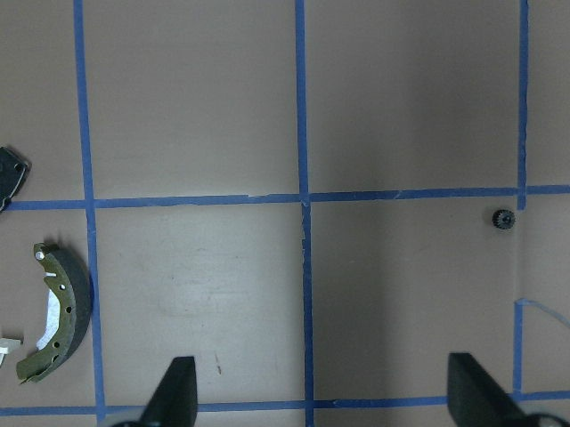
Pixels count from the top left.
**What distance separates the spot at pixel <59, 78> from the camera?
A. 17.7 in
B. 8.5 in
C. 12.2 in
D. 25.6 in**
A. 17.7 in

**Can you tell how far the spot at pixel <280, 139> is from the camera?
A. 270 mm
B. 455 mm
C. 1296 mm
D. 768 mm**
B. 455 mm

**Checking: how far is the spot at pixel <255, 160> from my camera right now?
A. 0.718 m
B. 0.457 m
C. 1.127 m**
B. 0.457 m

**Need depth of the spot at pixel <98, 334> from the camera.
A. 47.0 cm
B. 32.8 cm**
A. 47.0 cm

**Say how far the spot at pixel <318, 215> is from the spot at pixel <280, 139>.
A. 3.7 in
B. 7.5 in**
A. 3.7 in

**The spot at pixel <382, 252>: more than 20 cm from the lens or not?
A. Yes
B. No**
A. Yes

